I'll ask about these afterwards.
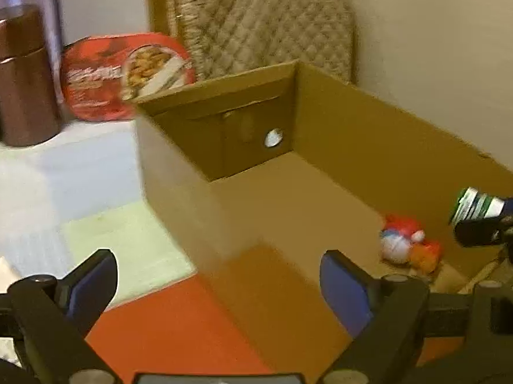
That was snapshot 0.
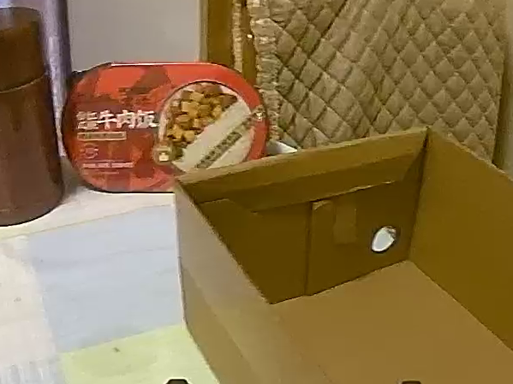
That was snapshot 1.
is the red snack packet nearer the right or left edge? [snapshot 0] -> left
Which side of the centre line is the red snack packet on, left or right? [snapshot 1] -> left
